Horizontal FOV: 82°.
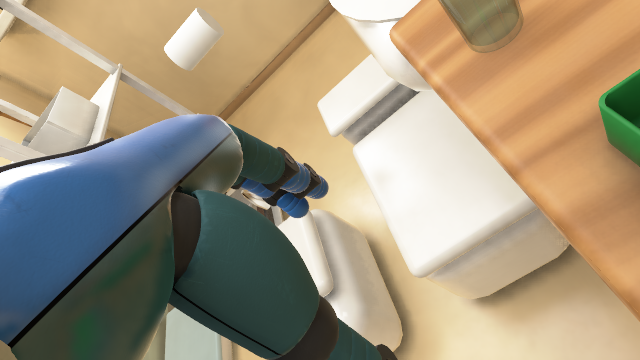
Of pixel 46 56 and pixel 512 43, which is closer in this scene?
pixel 512 43

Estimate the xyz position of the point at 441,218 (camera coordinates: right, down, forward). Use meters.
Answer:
(0.268, 0.085, 0.812)

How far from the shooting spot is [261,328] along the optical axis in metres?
0.09

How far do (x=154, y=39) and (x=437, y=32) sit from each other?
88.24 inches

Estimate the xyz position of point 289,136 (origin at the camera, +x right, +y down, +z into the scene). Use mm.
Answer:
(-170, -243, 2058)

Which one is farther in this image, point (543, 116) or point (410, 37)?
point (410, 37)

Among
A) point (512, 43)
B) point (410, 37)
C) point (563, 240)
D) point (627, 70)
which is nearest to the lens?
point (627, 70)

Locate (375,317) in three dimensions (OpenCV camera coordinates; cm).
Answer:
(15.3, 37.9, 101.6)

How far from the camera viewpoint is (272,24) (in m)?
2.32

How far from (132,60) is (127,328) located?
2574 mm

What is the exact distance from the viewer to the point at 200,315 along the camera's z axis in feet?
0.28

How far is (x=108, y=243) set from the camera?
0.201ft

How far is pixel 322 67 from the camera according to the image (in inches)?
84.41

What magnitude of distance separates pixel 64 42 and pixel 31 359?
1.68 meters

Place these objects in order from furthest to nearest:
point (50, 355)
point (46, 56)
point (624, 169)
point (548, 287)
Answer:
1. point (46, 56)
2. point (548, 287)
3. point (624, 169)
4. point (50, 355)

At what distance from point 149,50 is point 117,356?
2534 mm

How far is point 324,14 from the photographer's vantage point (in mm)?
2334

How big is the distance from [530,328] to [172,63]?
2308 mm

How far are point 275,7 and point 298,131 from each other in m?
0.83

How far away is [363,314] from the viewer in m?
0.98

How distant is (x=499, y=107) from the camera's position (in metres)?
0.30

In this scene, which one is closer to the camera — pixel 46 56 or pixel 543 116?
pixel 543 116

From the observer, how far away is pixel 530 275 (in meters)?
1.00
